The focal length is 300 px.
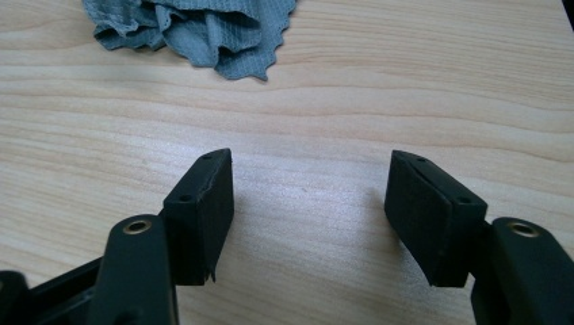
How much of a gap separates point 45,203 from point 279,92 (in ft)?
0.331

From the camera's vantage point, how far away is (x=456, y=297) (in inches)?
3.64

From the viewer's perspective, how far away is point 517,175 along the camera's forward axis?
4.48 inches

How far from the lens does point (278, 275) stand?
95 mm

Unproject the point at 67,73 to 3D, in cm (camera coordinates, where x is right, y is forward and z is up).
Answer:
(-10.5, 13.9, 4.2)

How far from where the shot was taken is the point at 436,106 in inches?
5.13

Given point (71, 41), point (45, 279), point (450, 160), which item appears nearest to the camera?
point (45, 279)

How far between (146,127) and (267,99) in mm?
53

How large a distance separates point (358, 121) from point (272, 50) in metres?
0.057

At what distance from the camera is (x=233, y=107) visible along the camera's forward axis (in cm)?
12.9

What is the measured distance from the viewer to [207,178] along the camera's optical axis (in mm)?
74

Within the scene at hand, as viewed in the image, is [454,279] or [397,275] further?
[397,275]

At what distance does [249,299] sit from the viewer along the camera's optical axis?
0.092 meters

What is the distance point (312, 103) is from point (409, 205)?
6.7 cm

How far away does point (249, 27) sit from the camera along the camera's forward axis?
0.146 m

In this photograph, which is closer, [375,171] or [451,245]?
[451,245]

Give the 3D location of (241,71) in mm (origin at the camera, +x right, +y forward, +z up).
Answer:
(-21, 139, 43)
